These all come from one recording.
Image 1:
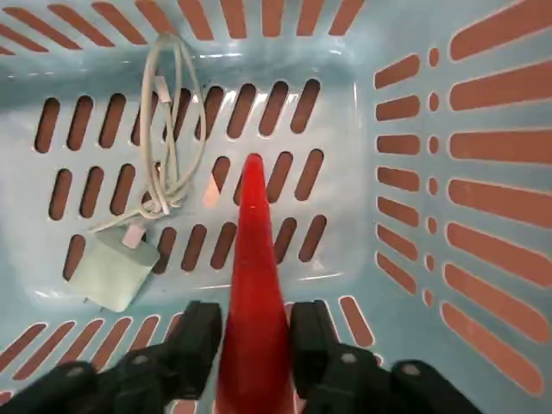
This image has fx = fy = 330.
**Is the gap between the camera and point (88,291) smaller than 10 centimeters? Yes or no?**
No.

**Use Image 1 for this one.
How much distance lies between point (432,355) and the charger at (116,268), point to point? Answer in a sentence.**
The distance is about 19.0 centimeters.

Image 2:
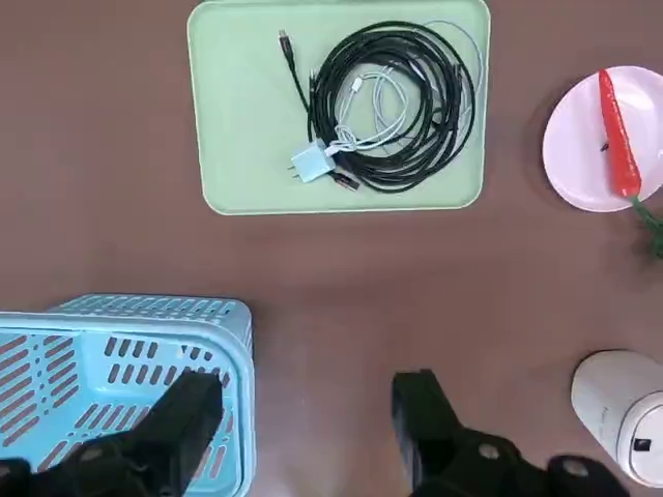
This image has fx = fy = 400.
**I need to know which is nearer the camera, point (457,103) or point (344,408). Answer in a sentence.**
Point (457,103) is nearer.

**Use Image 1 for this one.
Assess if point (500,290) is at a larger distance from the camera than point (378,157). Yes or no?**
No.

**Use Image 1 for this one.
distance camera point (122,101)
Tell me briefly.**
Depth: 22.3 centimeters.

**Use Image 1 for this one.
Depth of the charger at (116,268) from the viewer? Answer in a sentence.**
I'd say 21.5 centimeters.

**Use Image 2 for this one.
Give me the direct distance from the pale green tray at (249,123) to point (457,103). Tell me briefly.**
About 27.0 centimeters apart.

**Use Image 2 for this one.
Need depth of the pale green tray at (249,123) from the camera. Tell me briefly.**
Estimated at 53.0 centimeters.

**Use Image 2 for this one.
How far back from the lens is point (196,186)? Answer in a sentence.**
Its depth is about 54.9 centimeters.

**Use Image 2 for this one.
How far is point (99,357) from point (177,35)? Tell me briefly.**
About 47.5 centimeters, straight-line.

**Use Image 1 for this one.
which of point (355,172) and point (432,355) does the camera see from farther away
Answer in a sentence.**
Point (355,172) is further.

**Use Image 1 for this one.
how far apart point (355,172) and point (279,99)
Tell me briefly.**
roughly 7.3 centimeters

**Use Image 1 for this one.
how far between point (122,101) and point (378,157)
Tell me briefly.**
Roughly 17.3 centimeters.

